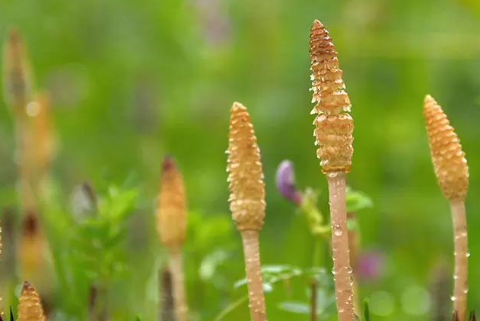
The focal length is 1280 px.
### What's the distance from my viewpoint to the tan spore cone near column 330, row 103? [m] Number only.
0.250

### Tell me how wide the tan spore cone near column 330, row 103 is. [m] Number only.
0.007

### How far from the camera would you say the beige stem near column 344, row 284 is? [m] Number only.
0.256

### length the tan spore cone near column 330, row 103 please
[m] Number only.
0.029

